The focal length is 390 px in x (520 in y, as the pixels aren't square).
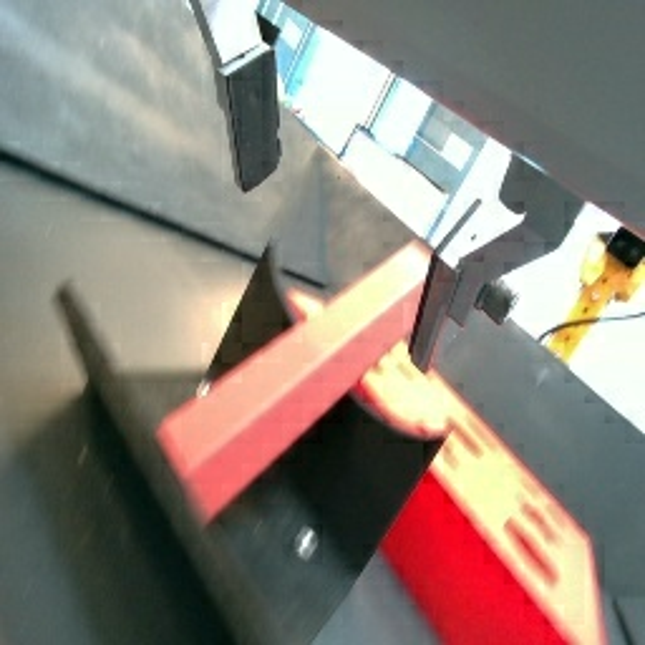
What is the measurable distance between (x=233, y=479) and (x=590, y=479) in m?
0.53

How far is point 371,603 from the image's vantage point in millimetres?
190

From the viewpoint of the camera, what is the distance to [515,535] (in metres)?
0.23

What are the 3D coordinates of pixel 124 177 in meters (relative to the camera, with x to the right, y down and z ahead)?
(-0.162, -0.093, 0.333)

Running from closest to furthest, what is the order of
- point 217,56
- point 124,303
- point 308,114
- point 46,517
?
point 46,517
point 217,56
point 124,303
point 308,114

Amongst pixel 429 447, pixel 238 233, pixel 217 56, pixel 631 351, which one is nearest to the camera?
pixel 217 56

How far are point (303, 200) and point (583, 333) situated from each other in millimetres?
445

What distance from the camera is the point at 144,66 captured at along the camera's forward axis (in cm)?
36.8

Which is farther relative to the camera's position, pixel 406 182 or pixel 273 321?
pixel 406 182

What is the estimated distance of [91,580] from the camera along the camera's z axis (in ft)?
0.38

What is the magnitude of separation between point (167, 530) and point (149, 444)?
45 millimetres

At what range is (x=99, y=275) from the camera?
0.24 meters

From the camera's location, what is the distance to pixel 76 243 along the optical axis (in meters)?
0.25

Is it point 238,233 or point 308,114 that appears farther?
point 308,114

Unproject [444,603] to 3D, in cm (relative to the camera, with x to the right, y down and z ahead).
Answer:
(6.8, 11.0, 20.4)

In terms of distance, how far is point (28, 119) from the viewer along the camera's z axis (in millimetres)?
270

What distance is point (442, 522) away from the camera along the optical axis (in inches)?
8.24

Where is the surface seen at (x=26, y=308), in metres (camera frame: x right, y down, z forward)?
(-0.133, -0.005, 0.179)

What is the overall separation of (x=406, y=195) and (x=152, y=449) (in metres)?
2.94

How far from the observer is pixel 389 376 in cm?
29.4

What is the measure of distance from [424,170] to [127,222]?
2.85m

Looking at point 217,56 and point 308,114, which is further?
point 308,114

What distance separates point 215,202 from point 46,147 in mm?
176
